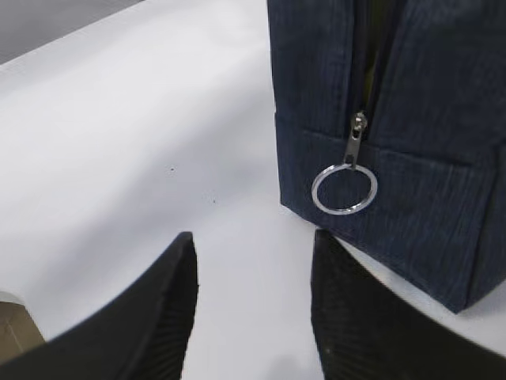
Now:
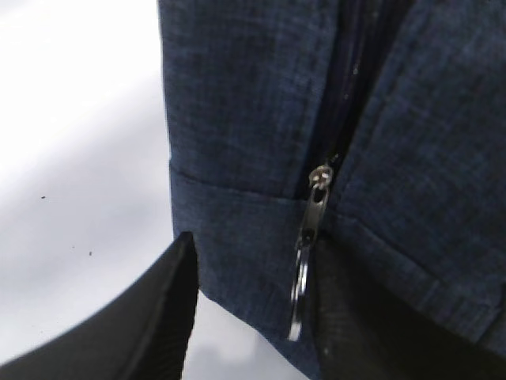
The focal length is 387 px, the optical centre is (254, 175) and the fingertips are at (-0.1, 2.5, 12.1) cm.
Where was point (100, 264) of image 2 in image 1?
[221, 207]
